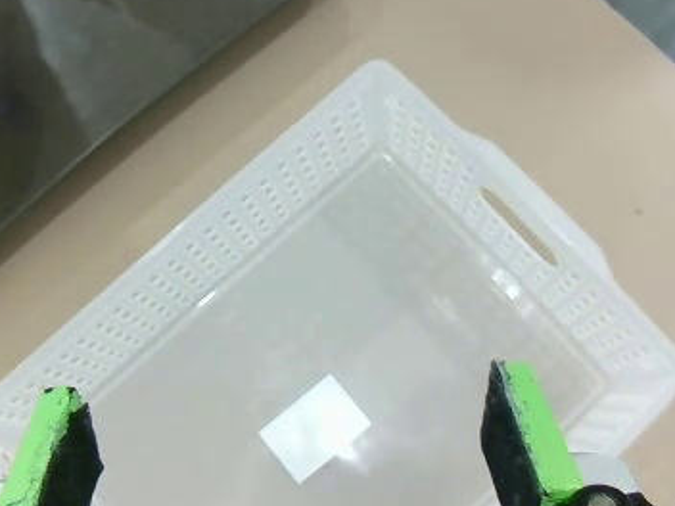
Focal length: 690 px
Operator: Toward the white basket seen at (376, 140), how far does the dark brown tray seen at (81, 43) need to go in each camera direction: left/right, up/down, forward/back? Measure in centimetres.
Robot: 19.1 to the right, 7.8 down, 6.4 back
Operator: To get the small white label over to the dark brown tray seen at (81, 43), would it have to go right or left in the image?
Robot: left
Operator: With the gripper camera view in mind, would the small white label be narrower than 3.2 cm? True or false?
Robot: false
Operator: Measured from the small white label, is the white basket seen at (376, 140) up or down in the camera frame?
Robot: up
